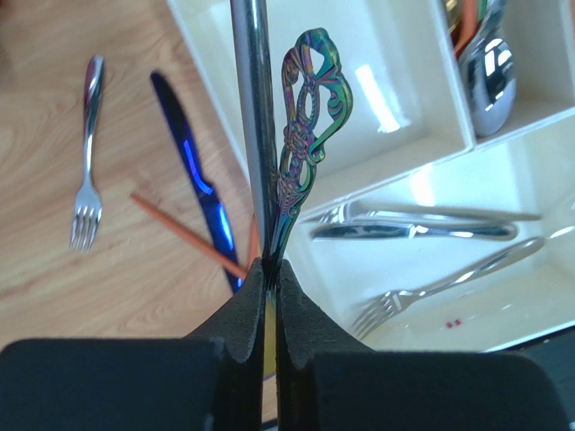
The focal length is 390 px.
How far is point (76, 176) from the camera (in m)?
0.341
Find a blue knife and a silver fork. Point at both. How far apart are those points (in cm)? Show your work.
Blue knife: pixel (200, 180), depth ≈ 34.0 cm
Silver fork: pixel (85, 206), depth ≈ 34.9 cm
Offset across the image ≈ 10.8 cm
Depth offset = 34.9 − 34.0 = 0.9 cm
Total distance = √(offset across the image² + depth offset²) = √(10.8² + 0.9²) = 10.8 cm
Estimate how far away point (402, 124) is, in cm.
32.5
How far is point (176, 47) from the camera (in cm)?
30.8
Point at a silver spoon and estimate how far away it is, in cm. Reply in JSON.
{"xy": [489, 86], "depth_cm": 25.6}
